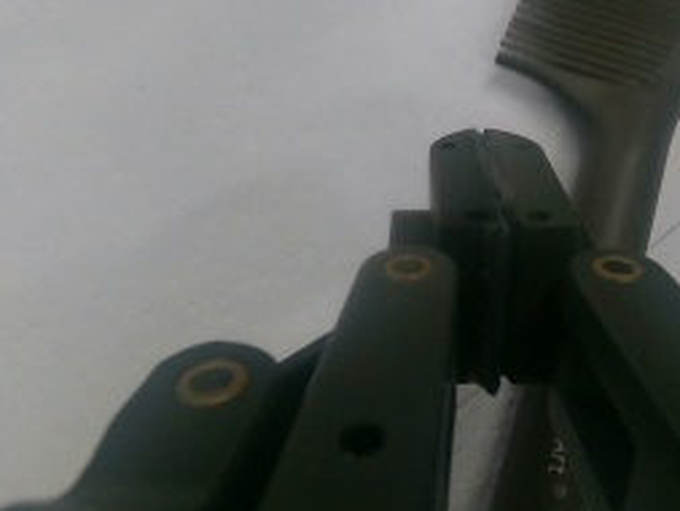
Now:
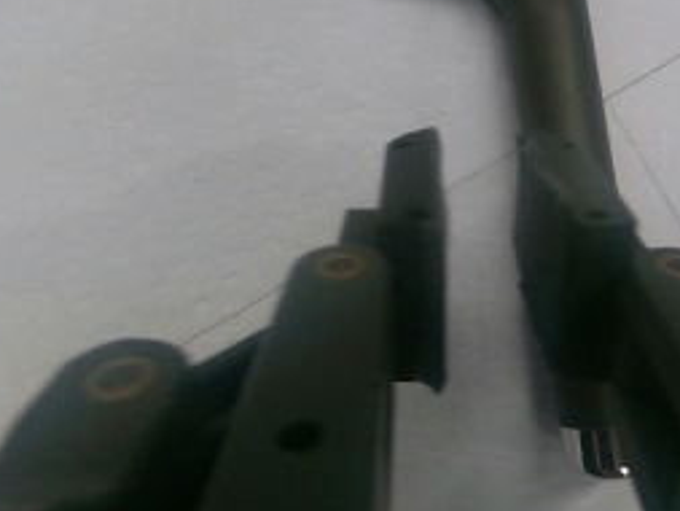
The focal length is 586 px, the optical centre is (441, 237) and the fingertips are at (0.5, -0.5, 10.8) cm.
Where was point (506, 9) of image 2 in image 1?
[590, 138]
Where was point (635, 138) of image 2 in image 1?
out of view
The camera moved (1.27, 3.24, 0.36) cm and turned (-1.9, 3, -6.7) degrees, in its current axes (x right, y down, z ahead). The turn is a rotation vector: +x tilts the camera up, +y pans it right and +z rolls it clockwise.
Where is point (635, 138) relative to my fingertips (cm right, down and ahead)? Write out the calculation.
Match in image 1: out of view, so can't triangulate
Estimated depth ≈ 14.3 cm
Right of the camera = (x - centre x) × depth / focal length = (635 - 441) × 14.3 / 586 = 4.7 cm
Down from the camera = (y - centre y) × depth / focal length = (138 - 237) × 14.3 / 586 = -2.4 cm
Offset = (right, down, depth) - fingertips = (4.7, -2.4, 14.3) - (0.5, -0.5, 10.8) = (4.2, -1.9, 3.5) cm
Between the fingers? no
